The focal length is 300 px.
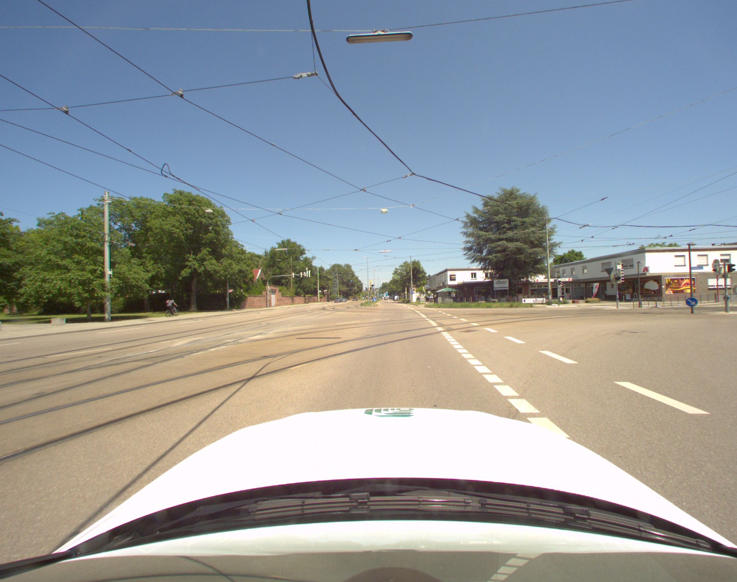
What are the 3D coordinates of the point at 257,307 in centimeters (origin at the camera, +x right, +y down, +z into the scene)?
(-1757, 257, 4991)

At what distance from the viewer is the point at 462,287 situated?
60704 mm

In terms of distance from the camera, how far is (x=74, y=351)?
10488 millimetres

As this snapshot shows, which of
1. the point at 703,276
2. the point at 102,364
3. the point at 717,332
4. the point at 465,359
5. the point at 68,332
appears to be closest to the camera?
the point at 465,359

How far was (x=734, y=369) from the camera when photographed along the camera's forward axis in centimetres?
549

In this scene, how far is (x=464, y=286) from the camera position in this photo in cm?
5940

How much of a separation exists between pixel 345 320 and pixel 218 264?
23697mm

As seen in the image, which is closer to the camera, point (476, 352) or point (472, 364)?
point (472, 364)

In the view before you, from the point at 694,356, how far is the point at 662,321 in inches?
405

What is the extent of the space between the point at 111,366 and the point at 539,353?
10.6 meters

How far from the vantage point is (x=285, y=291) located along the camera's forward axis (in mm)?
68828

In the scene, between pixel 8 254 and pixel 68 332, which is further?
pixel 8 254

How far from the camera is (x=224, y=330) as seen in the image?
1613 centimetres

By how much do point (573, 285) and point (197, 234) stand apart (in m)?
59.5

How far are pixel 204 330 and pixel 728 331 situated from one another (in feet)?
74.5

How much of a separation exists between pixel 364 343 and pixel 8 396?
7.46 m

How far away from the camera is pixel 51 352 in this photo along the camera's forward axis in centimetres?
1040

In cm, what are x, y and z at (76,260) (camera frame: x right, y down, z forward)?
(-2140, -224, 2368)

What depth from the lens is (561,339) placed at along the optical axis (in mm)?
9715

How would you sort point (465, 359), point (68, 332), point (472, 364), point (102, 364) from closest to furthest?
point (472, 364) → point (465, 359) → point (102, 364) → point (68, 332)

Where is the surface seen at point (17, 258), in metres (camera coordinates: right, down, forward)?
(-28.31, -2.58, 26.35)

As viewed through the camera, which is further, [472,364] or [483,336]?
[483,336]

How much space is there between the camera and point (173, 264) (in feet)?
121
